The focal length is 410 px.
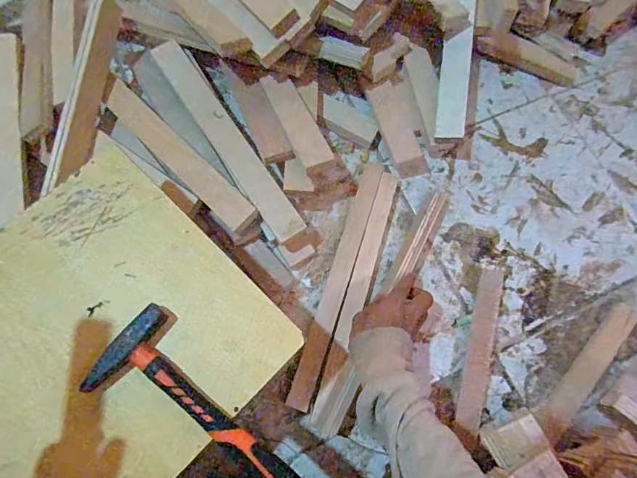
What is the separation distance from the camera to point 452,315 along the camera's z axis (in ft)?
1.77

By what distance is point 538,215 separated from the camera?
0.58 meters

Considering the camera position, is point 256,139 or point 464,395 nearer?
point 464,395

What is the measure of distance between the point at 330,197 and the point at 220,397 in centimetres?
32.2

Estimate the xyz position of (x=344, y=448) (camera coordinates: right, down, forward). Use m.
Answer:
(0.032, 0.251, 0.491)

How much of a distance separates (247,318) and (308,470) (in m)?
0.22

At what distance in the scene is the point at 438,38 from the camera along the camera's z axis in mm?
585

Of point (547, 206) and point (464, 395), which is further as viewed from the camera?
point (547, 206)

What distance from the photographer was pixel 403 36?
0.57m

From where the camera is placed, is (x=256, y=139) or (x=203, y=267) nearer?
(x=203, y=267)

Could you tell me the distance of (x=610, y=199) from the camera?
59.1 cm

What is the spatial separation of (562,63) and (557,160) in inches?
6.49

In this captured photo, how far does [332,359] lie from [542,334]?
278 mm

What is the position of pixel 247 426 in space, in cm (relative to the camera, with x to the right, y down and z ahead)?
(-8.5, 22.3, 49.0)

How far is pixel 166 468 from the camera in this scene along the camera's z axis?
0.36 m

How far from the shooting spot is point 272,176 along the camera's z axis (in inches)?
21.04

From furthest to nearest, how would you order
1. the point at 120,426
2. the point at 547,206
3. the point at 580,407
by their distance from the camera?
1. the point at 547,206
2. the point at 580,407
3. the point at 120,426

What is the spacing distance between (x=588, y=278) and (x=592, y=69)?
355mm

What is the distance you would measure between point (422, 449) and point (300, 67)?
0.48 m

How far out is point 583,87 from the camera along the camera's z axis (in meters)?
0.66

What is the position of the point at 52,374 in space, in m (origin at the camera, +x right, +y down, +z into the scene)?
(-0.247, 0.126, 0.382)

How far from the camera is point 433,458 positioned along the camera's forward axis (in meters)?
0.34

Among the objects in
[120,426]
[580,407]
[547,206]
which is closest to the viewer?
[120,426]
